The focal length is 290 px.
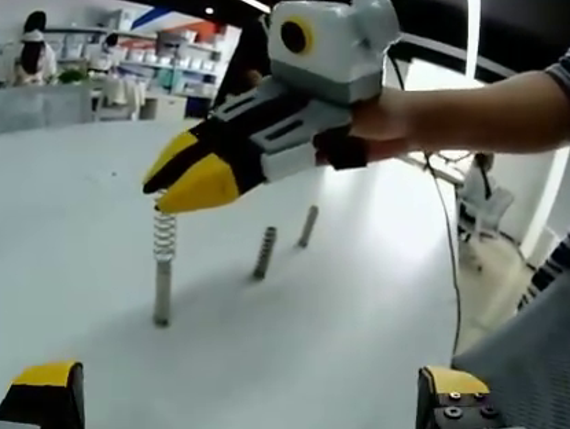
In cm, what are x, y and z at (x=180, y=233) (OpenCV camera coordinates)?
(-13.1, 2.2, 34.7)

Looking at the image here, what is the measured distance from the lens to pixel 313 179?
2.514ft

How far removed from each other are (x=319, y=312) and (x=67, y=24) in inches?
206.82

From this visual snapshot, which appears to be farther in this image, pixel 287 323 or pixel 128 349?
pixel 287 323

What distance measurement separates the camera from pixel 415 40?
395.6 cm

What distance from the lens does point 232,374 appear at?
0.607 feet

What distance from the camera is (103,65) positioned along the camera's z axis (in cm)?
309.8

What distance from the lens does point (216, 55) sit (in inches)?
189.00

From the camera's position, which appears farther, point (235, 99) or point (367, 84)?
point (235, 99)

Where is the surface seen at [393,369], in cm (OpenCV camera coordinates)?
(10.2, 13.8, 22.4)

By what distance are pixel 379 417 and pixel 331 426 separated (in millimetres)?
43

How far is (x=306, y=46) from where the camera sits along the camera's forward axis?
0.160m

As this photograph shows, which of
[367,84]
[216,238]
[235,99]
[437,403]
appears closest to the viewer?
[437,403]

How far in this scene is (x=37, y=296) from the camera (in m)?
0.179

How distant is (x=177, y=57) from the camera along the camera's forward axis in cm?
346.6

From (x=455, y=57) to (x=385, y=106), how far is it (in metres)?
5.348

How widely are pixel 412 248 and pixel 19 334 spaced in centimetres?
57.5

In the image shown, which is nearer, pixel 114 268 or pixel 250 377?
pixel 250 377

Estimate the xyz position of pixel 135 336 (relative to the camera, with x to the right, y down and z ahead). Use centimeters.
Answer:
(-11.5, 9.3, 18.8)

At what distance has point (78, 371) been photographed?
8.3 cm

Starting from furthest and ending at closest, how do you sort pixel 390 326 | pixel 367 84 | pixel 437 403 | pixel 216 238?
pixel 216 238, pixel 390 326, pixel 367 84, pixel 437 403

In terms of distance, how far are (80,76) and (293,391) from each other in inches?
133.33

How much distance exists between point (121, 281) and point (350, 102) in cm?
24.7
